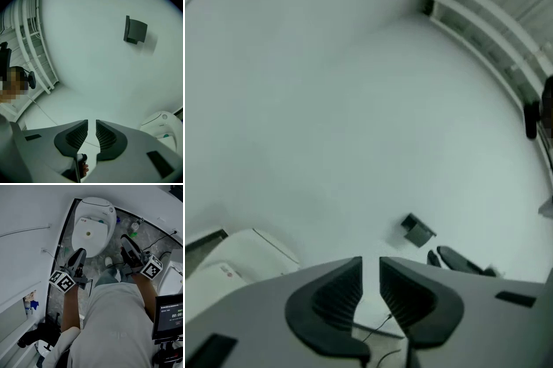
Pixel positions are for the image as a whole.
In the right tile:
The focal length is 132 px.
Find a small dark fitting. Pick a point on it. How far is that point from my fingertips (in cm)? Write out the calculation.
Where the fingertips would meet: at (383, 257), depth ~ 11.0 cm
Small dark fitting: at (417, 230), depth ~ 70.2 cm
Ahead = object depth - fingertip depth = 70.2 - 11.0 = 59.2 cm
Right of the fingertips ~ 23.5 cm
Down from the fingertips ~ 13.3 cm
Total distance = sqrt(ahead**2 + right**2 + down**2) = sqrt(59.2**2 + 23.5**2 + 13.3**2) = 65.1 cm
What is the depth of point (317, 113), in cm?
67.2
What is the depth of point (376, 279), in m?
0.814
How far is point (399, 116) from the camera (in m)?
0.722
